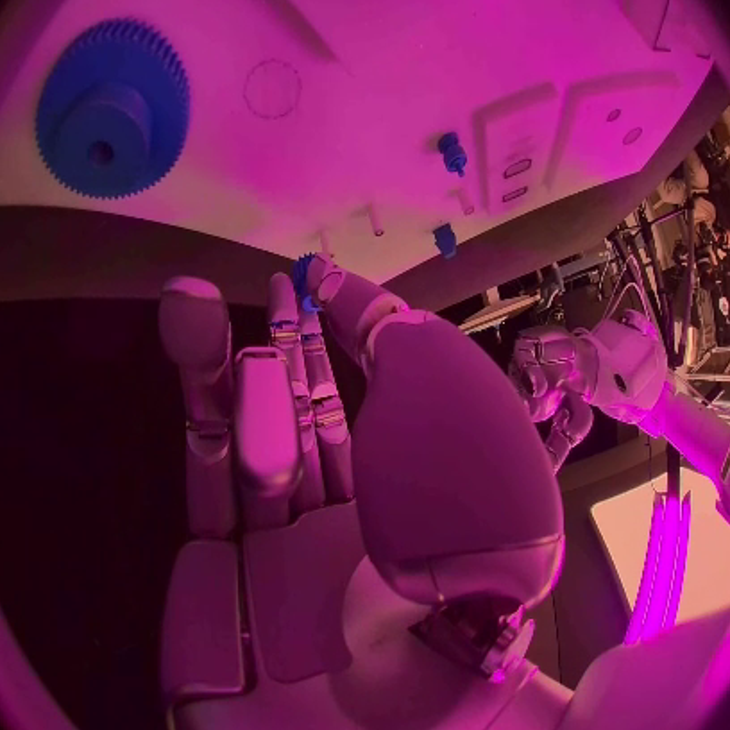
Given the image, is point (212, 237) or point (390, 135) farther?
point (212, 237)

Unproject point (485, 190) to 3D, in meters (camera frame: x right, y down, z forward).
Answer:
(0.100, -0.116, 0.165)

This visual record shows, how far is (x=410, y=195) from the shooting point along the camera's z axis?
6.35 inches

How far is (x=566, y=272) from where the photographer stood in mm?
981

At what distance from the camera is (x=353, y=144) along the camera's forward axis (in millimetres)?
105

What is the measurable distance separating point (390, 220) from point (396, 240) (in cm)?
3.6

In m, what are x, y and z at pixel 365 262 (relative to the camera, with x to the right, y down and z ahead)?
(0.001, -0.087, 0.246)

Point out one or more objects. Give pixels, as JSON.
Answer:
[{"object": "round blue toothed gear", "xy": [113, 108]}]

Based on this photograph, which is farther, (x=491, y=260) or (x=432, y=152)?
(x=491, y=260)

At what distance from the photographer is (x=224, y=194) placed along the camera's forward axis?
104 millimetres

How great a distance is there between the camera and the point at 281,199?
4.96 inches

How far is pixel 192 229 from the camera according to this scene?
12.1 cm

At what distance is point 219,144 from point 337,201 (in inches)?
3.26

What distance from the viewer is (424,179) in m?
0.15

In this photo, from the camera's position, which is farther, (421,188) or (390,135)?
(421,188)

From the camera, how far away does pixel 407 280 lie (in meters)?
0.35

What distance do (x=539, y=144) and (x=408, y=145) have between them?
0.315 ft

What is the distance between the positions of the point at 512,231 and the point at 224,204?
1.065 feet
